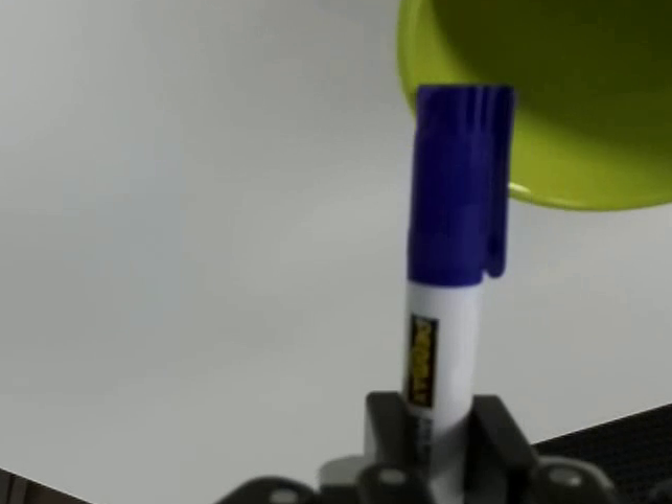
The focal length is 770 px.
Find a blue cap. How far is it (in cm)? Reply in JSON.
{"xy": [466, 113], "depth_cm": 13.8}
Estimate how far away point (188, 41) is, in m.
0.260
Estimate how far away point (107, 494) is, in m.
0.629
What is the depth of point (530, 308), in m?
0.361
